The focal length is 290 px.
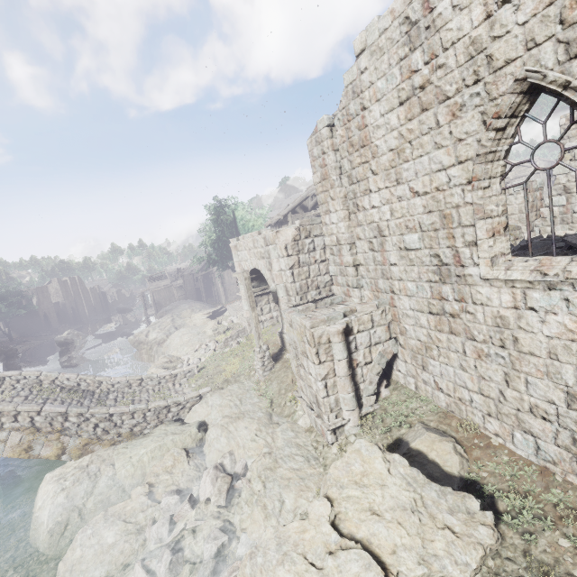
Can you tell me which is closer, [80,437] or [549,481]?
[549,481]

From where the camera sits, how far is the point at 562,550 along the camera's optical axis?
4500 mm

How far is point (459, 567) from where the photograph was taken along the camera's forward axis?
153 inches

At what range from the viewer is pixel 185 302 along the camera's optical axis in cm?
4372

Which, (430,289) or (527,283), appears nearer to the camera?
(527,283)

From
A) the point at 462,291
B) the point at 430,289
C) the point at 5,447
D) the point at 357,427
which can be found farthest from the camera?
the point at 5,447

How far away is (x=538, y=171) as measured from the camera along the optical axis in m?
32.2

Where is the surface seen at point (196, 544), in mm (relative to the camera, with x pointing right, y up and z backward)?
(-2231, -6255, -7035)

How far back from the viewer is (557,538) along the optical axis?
464 centimetres

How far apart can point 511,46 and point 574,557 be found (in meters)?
7.95

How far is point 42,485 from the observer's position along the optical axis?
10414 mm

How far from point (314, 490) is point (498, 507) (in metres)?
3.85

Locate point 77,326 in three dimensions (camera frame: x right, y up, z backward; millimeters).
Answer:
(-53633, -9720, -73188)

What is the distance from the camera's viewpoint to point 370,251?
8727 mm

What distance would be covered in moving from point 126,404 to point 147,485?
5.56 meters

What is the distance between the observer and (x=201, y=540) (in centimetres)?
709

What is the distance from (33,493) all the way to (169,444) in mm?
6635

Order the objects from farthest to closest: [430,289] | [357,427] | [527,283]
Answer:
[357,427]
[430,289]
[527,283]

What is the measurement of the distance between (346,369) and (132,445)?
9169mm

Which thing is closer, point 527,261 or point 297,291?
point 527,261

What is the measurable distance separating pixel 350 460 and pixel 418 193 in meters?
5.89

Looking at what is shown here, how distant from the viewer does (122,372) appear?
90.8ft

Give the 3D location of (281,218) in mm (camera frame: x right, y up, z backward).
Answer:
(-620, 6403, -26438)
